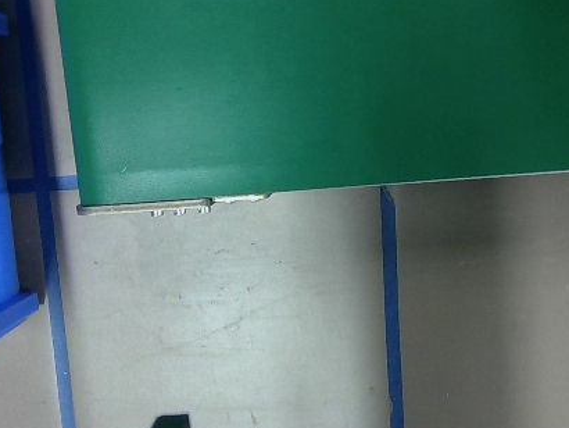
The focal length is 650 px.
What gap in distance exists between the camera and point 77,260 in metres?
0.482

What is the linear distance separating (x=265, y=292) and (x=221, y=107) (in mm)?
149

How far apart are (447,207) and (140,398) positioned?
0.265m

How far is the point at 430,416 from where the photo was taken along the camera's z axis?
1.573 feet

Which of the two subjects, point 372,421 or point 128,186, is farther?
point 372,421

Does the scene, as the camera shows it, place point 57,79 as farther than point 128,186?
Yes

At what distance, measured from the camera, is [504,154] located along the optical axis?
1.224ft

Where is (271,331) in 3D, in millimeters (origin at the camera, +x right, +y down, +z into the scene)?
(-9, 85, 478)

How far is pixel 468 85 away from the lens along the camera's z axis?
37.1 centimetres

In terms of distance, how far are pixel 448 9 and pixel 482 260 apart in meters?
0.182

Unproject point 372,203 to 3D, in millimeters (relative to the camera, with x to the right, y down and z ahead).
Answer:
(62, -7, 454)

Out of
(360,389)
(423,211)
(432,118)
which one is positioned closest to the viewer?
(432,118)

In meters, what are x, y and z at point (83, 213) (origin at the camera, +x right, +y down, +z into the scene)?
(-0.118, -0.001, 0.399)

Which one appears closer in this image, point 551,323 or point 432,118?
point 432,118

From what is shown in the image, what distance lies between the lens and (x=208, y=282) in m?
0.476

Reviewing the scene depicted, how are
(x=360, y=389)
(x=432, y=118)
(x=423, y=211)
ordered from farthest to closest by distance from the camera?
(x=360, y=389), (x=423, y=211), (x=432, y=118)

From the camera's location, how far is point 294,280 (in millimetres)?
470

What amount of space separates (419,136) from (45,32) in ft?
0.867

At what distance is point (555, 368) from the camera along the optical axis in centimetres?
46.4

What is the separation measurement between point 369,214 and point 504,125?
121 millimetres

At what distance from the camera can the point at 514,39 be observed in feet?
1.200

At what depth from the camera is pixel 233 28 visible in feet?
1.249

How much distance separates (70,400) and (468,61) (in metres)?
0.374
